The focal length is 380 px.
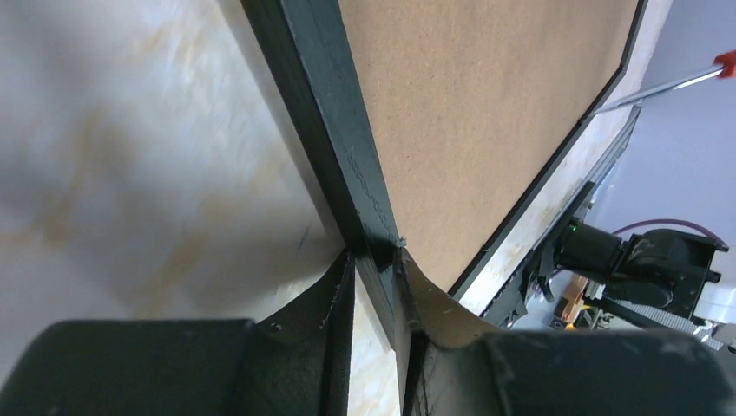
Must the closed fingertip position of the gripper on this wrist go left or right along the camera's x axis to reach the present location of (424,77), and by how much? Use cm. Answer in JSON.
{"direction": "right", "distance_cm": 1.9}

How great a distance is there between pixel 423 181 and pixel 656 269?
351 millimetres

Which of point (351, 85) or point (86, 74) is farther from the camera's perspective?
point (351, 85)

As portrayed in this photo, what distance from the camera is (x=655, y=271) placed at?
0.39m

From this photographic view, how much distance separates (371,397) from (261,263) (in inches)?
6.15

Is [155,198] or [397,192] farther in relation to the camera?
[397,192]

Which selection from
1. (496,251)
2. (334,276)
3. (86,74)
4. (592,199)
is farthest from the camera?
(592,199)

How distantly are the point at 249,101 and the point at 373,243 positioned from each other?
2.90 inches

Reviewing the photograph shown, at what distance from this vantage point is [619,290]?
412mm

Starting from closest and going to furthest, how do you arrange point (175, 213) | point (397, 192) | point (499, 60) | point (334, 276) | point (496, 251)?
point (175, 213) → point (334, 276) → point (397, 192) → point (499, 60) → point (496, 251)

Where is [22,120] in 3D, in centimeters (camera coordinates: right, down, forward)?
(-6.1, -1.5, 6.4)

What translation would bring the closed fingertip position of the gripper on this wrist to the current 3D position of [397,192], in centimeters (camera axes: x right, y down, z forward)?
(1.0, -2.6, 1.0)

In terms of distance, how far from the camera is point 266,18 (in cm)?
8.5

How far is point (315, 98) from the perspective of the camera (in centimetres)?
9.9

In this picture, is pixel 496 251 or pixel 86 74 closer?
pixel 86 74

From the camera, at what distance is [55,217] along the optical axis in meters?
0.07

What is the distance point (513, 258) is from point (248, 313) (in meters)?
0.30

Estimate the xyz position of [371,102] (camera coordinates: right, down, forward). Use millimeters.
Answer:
(-1, -36, 126)

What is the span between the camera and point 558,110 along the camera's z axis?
0.29 m

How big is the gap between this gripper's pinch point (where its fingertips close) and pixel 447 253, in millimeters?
93

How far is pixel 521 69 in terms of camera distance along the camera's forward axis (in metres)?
0.21

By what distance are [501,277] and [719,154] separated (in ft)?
1.62

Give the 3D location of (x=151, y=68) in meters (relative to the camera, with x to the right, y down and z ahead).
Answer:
(-0.045, -0.028, 0.075)

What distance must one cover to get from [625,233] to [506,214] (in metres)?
0.61

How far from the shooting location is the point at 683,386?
3.1cm

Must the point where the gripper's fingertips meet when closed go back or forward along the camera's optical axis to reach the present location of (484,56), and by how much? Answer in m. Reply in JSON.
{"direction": "forward", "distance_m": 0.024}

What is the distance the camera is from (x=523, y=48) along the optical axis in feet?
0.67
